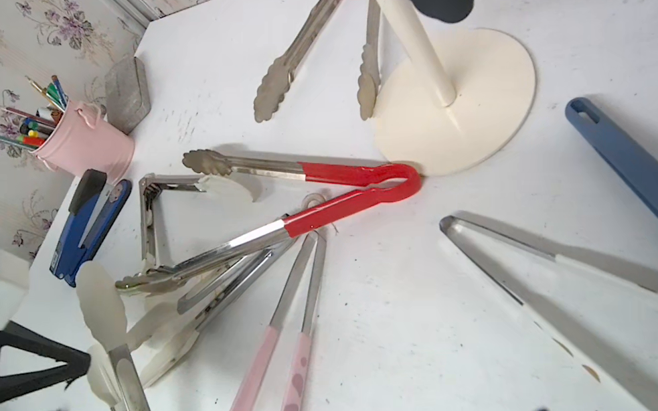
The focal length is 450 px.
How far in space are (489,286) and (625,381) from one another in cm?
8.6

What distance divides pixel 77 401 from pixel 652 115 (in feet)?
1.959

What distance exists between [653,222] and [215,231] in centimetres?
38.3

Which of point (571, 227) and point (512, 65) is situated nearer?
point (571, 227)

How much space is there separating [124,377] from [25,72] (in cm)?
60.8

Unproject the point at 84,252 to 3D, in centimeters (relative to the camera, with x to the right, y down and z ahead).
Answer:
(-34.4, 6.2, 60.7)

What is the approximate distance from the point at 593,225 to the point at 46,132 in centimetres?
64.3

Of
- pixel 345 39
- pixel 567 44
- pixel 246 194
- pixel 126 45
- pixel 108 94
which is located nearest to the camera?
pixel 567 44

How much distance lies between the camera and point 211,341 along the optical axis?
0.434 m

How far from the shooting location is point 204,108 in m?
0.616

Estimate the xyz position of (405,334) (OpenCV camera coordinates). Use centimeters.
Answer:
(5.4, 8.7, 34.0)

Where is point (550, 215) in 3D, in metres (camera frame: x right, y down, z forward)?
(0.149, 0.005, 0.322)

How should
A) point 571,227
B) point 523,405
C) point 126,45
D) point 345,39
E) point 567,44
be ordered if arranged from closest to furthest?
point 523,405 < point 571,227 < point 567,44 < point 345,39 < point 126,45

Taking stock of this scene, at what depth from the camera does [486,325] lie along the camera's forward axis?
0.314 m

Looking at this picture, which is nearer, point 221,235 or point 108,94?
point 221,235

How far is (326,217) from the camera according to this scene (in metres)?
0.399

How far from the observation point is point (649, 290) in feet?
0.871

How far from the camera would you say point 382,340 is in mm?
346

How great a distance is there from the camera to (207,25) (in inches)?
28.24

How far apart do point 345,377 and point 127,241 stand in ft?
1.220

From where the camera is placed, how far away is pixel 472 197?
357mm

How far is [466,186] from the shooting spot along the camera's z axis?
1.192 feet

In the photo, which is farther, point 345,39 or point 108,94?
point 108,94
